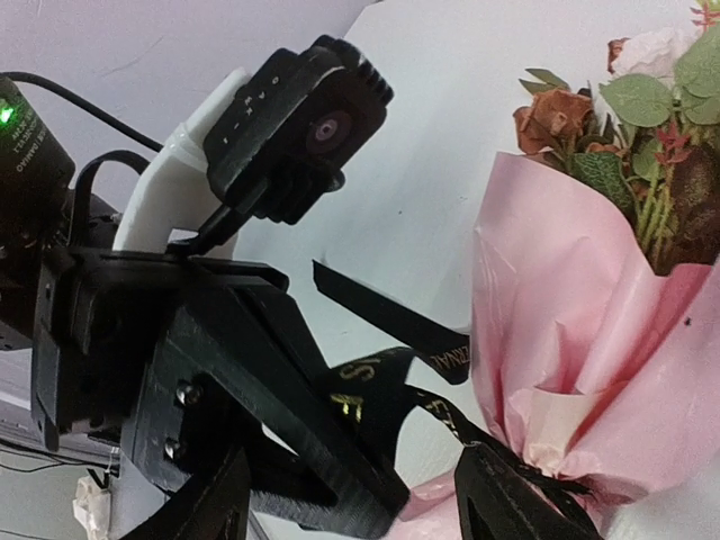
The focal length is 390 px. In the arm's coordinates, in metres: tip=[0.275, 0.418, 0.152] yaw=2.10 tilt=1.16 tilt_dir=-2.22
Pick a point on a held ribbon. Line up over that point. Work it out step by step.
Held ribbon: at (387, 377)
Going straight down, the gripper lands at: (360, 464)
Offset right in the picture ≈ 0.010 m
Offset up in the picture ≈ 0.023 m
Picture right, in the arm's axes = (cos(yaw), sin(yaw)) = (cos(2.10), sin(2.10)) = (-0.505, 0.863)
Picture up, in the arm's axes = (-sin(yaw), cos(yaw)) = (-0.863, -0.505)
Move = offset right × picture right + offset up × picture up = 0.010 × (-0.505, 0.863) + 0.023 × (-0.863, -0.505) = (-0.025, -0.003) m
Target = tip + move = (0.275, 0.418) + (-0.025, -0.003) = (0.250, 0.415) m
Length of the move = √((-0.025)² + (-0.003)²) = 0.025 m
Lined up before the move (within 0.02 m)? 0.025 ≥ 0.02, so no
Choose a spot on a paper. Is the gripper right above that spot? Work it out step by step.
Paper: at (564, 293)
Going straight down, the gripper lands at: (360, 464)
Offset right in the picture ≈ 0.047 m
Offset up in the picture ≈ 0.070 m
Picture right, in the arm's axes = (cos(yaw), sin(yaw)) = (cos(2.10), sin(2.10)) = (-0.505, 0.863)
Picture up, in the arm's axes = (-sin(yaw), cos(yaw)) = (-0.863, -0.505)
Move = offset right × picture right + offset up × picture up = 0.047 × (-0.505, 0.863) + 0.070 × (-0.863, -0.505) = (-0.084, 0.005) m
Target = tip + move = (0.275, 0.418) + (-0.084, 0.005) = (0.191, 0.423) m
Length of the move = √((-0.084)² + 0.005²) = 0.084 m
Lined up (within 0.02 m)? 0.084 ≥ 0.02, so no
